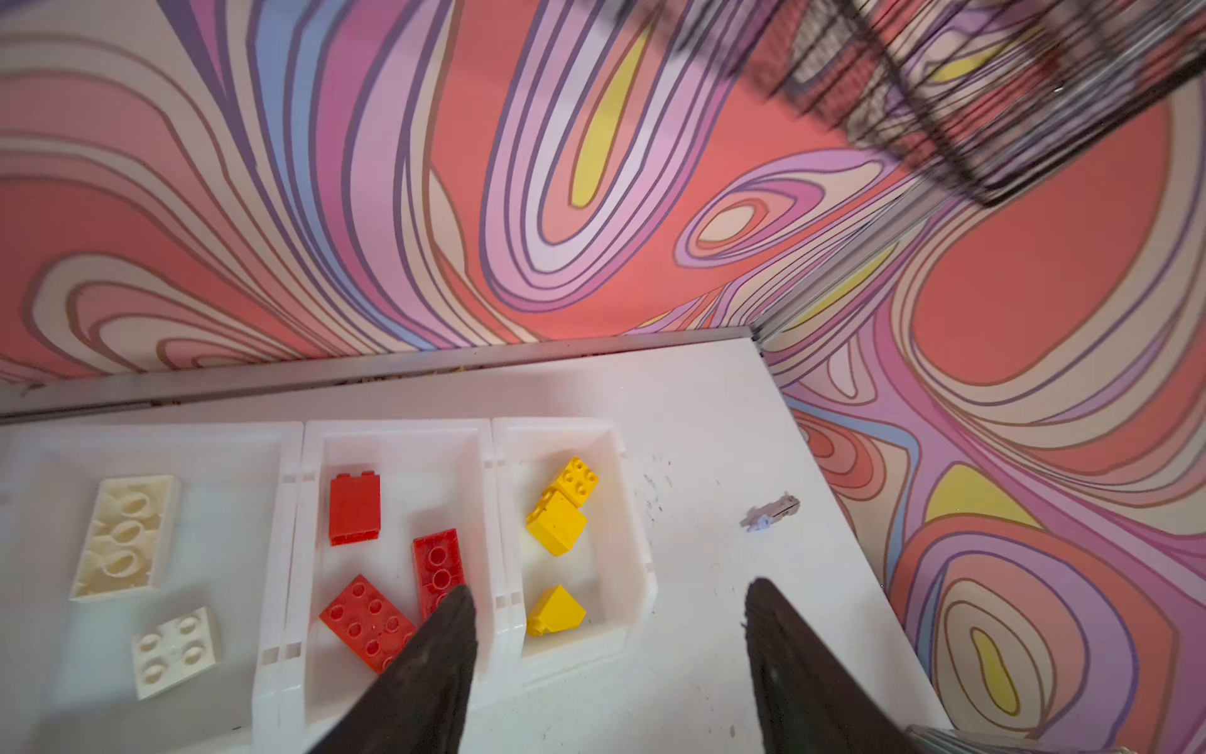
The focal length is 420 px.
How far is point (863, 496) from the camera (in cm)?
64.1
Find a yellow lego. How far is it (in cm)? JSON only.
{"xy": [554, 522], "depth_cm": 36.8}
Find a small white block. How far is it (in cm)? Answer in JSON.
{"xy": [178, 650], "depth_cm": 24.7}
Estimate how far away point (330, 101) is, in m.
0.23
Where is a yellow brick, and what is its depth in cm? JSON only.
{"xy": [575, 480], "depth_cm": 38.6}
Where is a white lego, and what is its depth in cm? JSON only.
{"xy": [123, 558], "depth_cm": 24.9}
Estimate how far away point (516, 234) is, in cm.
36.4
